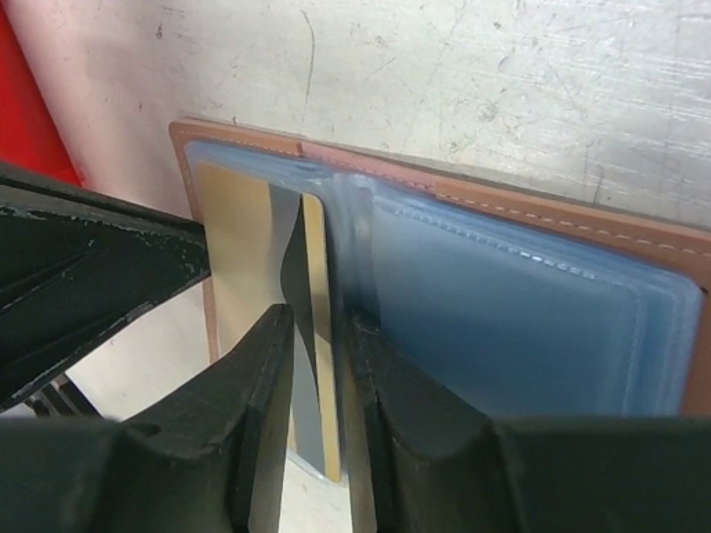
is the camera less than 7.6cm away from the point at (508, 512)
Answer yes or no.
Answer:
Yes.
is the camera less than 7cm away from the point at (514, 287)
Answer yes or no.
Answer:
No.
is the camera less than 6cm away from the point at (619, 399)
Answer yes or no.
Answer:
No.
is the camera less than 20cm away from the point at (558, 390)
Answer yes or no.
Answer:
Yes.
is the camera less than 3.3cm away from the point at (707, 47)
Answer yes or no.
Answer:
No.
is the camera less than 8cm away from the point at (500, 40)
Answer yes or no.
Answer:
No.
